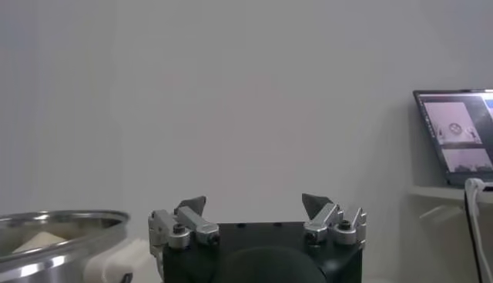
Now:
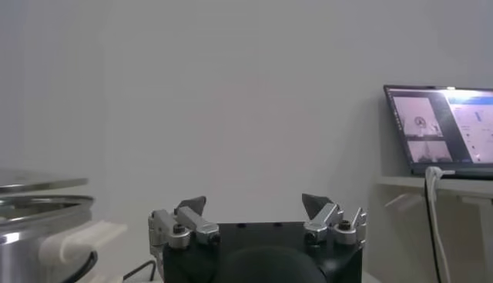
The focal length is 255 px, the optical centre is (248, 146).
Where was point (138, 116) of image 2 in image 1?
[165, 130]
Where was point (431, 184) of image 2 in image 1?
[472, 198]
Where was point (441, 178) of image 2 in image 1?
[484, 190]
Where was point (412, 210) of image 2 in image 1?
[450, 223]
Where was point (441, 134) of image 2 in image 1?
[479, 141]
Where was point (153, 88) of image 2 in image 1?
[179, 102]
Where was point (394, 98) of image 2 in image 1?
[425, 104]
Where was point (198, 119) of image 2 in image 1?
[223, 131]
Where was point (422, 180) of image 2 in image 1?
[461, 192]
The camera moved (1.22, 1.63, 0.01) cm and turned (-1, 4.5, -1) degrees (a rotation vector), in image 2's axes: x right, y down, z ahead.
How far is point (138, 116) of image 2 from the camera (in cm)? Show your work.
In image 1: (165, 130)
Lens distortion: small
Corrected for the turn = (165, 130) rotated by (1, -4.5, 1) degrees = (142, 123)
Parallax in y = 123 − 116 = 7 px, too small to triangulate
Depth ≈ 59.1 cm
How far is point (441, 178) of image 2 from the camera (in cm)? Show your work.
In image 1: (484, 190)
Lens distortion: small
Corrected for the turn = (484, 190) rotated by (1, -4.5, 1) degrees = (448, 186)
Parallax in y = 186 − 178 = 8 px, too small to triangulate
Depth ≈ 48.1 cm
